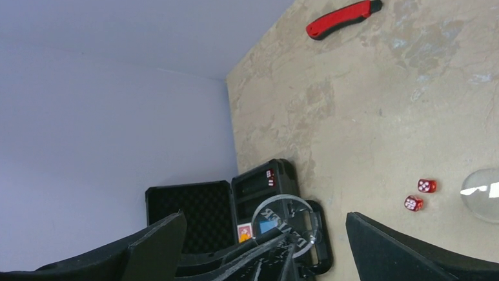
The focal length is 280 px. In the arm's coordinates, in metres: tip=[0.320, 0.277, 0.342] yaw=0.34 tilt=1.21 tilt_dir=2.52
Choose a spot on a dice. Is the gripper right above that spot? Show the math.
Dice: at (412, 202)
Where the gripper would land: (498, 200)
Gap right in the image ≈ -0.095 m
Gap up in the image ≈ -0.005 m
Image right, in the arm's axes = (cos(yaw), sin(yaw)) = (cos(0.34), sin(0.34)) = (0.943, 0.333)
Image up, in the arm's axes = (-sin(yaw), cos(yaw)) = (-0.333, 0.943)
Move = gap right · image right + gap up · image up = -0.095 · (0.943, 0.333) + (-0.005) · (-0.333, 0.943) = (-0.088, -0.036) m
Goal = tip + move = (0.320, 0.277) + (-0.088, -0.036) = (0.232, 0.241) m
Distance to move = √((-0.088)² + (-0.036)²) = 0.095 m
Lined up (within 0.02 m)? 0.095 ≥ 0.02, so no
